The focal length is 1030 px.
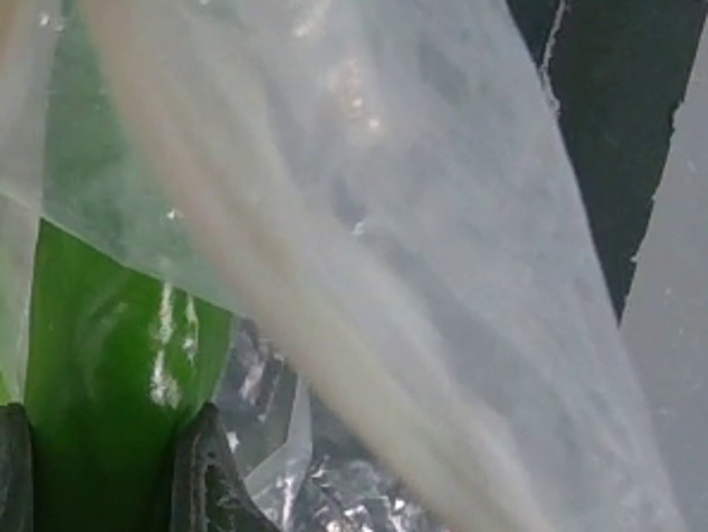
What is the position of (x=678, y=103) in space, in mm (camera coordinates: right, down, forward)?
(100, -51, 350)

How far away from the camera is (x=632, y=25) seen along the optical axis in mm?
342

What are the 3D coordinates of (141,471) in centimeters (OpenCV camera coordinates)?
(-2.7, 2.6, 12.7)

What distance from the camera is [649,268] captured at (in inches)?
13.73

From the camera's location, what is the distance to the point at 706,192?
14.08 inches

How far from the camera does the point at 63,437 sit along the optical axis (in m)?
0.124

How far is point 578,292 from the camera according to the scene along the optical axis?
0.335m

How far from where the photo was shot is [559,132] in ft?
1.085

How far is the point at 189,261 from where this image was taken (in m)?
0.133

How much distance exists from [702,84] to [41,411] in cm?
28.3

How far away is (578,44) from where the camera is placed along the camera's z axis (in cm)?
33.3

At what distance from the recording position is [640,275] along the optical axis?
1.140ft

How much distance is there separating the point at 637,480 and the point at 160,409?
0.251 m

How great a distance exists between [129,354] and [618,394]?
24.6 centimetres

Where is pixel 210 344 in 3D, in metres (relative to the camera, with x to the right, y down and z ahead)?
(-0.019, 0.010, 0.134)
